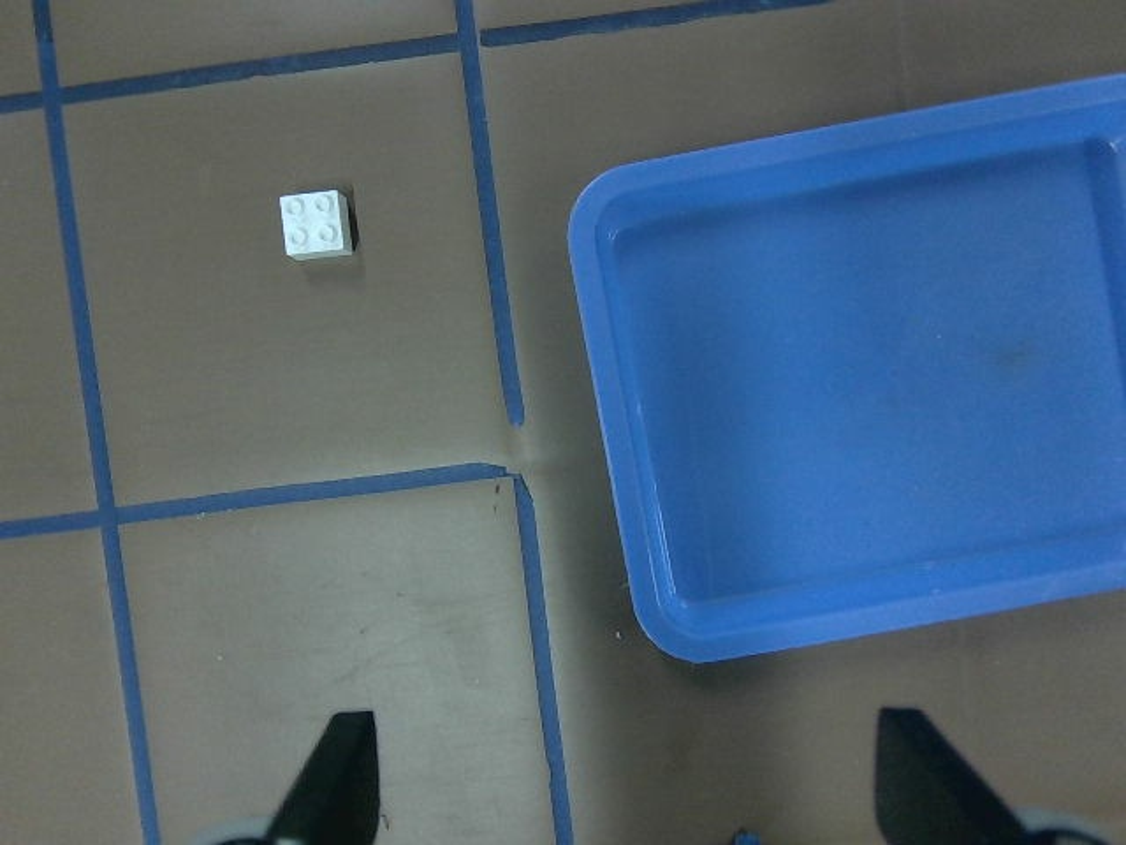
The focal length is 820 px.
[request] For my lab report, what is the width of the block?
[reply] 0.035 meters.
